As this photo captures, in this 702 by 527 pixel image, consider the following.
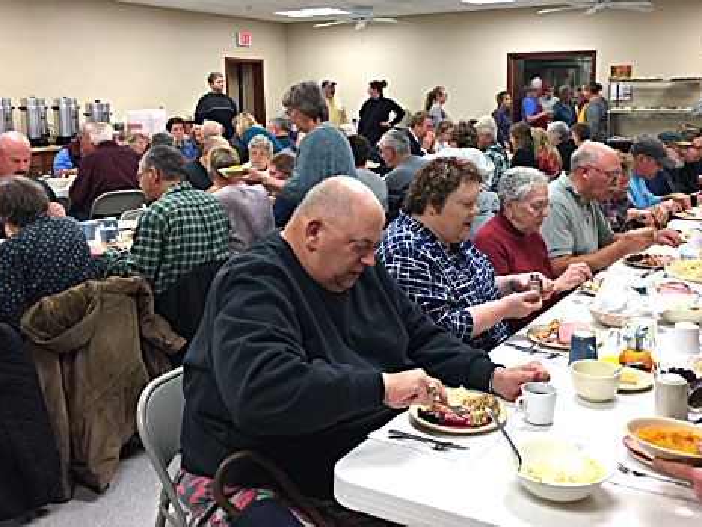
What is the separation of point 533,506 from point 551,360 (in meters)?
0.85

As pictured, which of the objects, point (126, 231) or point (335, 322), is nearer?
point (335, 322)

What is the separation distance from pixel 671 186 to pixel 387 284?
16.3ft

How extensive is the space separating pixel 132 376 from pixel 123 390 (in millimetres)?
62

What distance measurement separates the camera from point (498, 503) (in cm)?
142

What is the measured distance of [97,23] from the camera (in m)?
10.8

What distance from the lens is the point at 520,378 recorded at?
6.35 feet

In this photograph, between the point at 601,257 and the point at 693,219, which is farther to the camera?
the point at 693,219

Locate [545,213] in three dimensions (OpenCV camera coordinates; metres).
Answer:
(0.76, -0.20, 3.07)

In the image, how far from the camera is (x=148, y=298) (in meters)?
3.21

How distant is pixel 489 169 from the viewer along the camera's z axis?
6.26 m

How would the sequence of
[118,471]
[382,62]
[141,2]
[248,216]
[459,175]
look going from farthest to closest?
[382,62], [141,2], [248,216], [118,471], [459,175]

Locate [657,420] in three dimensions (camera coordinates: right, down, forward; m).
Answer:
(0.65, 0.33, 1.66)

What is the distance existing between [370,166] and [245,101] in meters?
6.91

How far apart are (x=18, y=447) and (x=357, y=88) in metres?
11.9

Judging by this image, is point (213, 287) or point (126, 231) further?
point (126, 231)

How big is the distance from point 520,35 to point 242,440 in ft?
39.1

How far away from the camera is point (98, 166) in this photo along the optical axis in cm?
577

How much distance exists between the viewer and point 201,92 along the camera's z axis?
1263 cm

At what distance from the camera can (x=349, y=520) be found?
1.82 meters

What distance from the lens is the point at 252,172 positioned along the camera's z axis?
4825mm

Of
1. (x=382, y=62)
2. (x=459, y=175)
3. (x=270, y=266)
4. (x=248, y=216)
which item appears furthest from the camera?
(x=382, y=62)

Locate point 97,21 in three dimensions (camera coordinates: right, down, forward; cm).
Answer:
(-338, -323, 1078)
